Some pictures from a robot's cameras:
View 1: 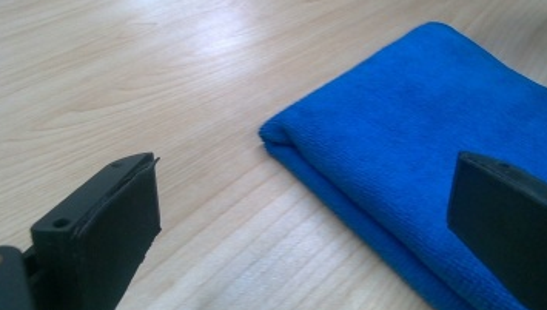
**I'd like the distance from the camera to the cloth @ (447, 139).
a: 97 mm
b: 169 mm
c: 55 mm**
b

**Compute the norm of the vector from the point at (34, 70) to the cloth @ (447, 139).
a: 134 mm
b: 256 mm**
b

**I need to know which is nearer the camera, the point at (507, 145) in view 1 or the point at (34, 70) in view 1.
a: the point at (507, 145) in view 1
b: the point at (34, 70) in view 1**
a

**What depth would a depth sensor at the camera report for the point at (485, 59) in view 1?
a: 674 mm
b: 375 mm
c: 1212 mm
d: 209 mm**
d

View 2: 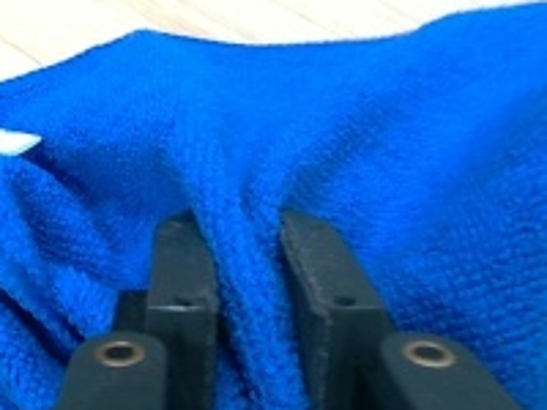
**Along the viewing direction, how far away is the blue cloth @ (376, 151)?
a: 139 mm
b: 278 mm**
a

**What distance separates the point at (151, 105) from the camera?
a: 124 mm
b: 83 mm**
a

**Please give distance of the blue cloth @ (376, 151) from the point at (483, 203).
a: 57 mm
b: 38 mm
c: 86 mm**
b

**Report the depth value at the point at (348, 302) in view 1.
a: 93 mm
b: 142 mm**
b

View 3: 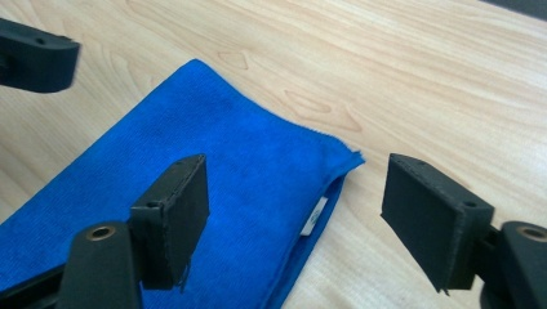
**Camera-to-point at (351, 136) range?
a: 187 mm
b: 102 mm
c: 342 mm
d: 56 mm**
a

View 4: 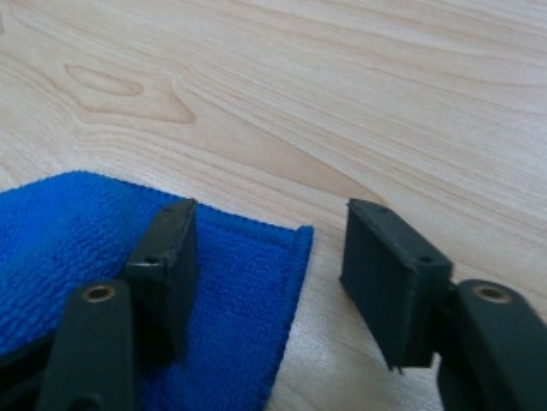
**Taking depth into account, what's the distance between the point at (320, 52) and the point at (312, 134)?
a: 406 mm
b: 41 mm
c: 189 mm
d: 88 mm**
b

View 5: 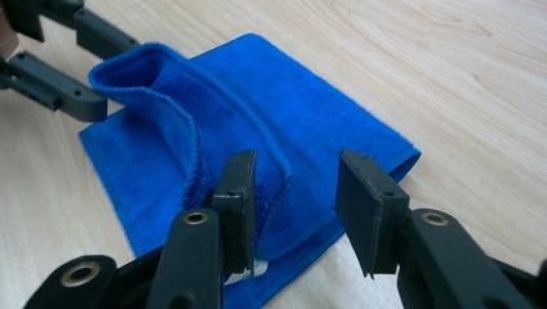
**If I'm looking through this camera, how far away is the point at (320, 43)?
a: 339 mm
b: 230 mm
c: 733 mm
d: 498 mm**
b

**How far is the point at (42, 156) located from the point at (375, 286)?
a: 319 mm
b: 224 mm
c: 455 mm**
b

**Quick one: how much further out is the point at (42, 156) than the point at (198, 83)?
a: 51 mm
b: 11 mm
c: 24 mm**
a

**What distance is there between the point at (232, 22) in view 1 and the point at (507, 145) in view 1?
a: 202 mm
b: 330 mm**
a

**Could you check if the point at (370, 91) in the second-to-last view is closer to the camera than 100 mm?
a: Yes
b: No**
b

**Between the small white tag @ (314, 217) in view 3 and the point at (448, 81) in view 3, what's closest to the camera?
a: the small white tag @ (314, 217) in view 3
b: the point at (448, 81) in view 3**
a

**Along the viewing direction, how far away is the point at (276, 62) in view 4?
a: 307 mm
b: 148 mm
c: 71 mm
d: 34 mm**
b

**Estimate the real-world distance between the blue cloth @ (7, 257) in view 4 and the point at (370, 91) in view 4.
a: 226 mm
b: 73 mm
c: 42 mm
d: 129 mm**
d

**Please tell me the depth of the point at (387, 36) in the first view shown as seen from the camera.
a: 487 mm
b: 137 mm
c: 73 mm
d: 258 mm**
d

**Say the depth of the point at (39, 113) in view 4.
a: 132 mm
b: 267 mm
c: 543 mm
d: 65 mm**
a

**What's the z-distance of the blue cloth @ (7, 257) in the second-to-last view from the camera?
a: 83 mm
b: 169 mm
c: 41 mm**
a

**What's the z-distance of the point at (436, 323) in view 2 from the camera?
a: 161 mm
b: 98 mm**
b

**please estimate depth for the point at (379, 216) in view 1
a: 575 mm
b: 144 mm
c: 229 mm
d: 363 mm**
b

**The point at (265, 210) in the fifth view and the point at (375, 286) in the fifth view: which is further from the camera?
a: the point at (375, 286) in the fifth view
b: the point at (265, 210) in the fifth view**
a

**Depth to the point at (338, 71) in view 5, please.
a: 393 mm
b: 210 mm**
b

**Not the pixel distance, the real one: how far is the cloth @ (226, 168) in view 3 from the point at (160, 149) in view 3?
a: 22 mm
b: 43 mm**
b

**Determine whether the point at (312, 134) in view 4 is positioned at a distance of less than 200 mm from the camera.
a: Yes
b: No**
a

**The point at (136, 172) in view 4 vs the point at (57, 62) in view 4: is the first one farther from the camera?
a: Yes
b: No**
b

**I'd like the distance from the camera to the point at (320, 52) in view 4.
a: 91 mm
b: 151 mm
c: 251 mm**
b

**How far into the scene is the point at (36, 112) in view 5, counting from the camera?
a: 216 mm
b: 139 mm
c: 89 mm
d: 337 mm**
a

